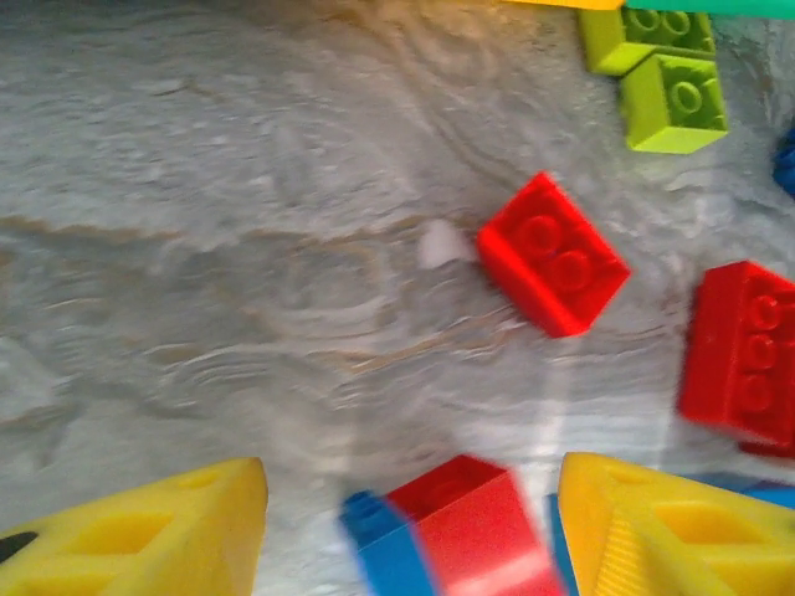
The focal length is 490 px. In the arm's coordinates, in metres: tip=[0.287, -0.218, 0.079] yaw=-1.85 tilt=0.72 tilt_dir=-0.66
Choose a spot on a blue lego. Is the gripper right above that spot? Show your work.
Blue lego: pixel (388, 549)
Spot straight below the gripper: (346, 451)
Offset right in the image ≈ 0.005 m
Offset up in the image ≈ -0.021 m
Image right, in the arm's axes = (cos(yaw), sin(yaw)) = (cos(-1.85), sin(-1.85)) = (-0.276, -0.961)
Image up, in the arm's axes = (-sin(yaw), cos(yaw)) = (0.961, -0.276)
Move = offset right × image right + offset up × image up = 0.005 × (-0.276, -0.961) + (-0.021) × (0.961, -0.276) = (-0.022, 0.001) m
Goal = tip + move = (0.287, -0.218) + (-0.022, 0.001) = (0.265, -0.217) m
Distance to move = √((-0.022)² + 0.001²) = 0.022 m
Lined up (within 0.02 m)? 0.022 ≥ 0.02, so no
